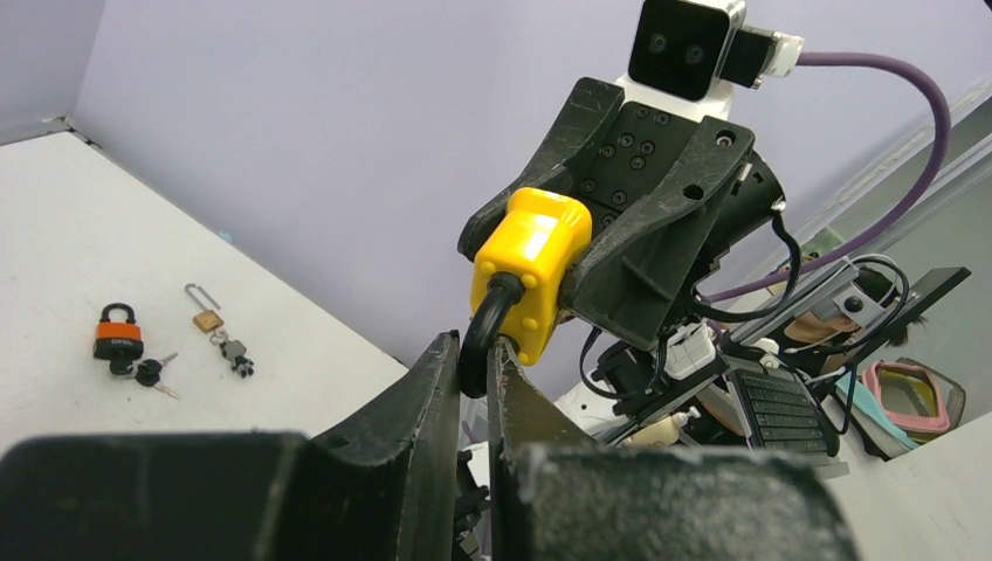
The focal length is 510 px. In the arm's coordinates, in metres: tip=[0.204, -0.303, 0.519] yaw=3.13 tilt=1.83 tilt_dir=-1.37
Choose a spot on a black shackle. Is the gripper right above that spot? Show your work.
Black shackle: pixel (482, 333)
Going straight down, the gripper lands at: (475, 344)
Offset right in the image ~ -0.005 m
Offset up in the image ~ -0.009 m (measured in the arm's xy plane; from this camera angle, the point appears above the landing spot)
Image right, in the arm's axes = (cos(yaw), sin(yaw)) = (cos(3.13), sin(3.13)) = (-1.000, 0.012)
Image up, in the arm's axes = (-sin(yaw), cos(yaw)) = (-0.012, -1.000)
Move = offset right * image right + offset up * image up = -0.005 * (-1.000, 0.012) + (-0.009) * (-0.012, -1.000) = (0.005, 0.009) m
New position = tip + move = (0.204, -0.303) + (0.005, 0.009) = (0.209, -0.294) m
Distance to move = sqrt(0.005**2 + 0.009**2) = 0.010 m
Lined up (within 0.02 m)? 0.010 < 0.02, so yes
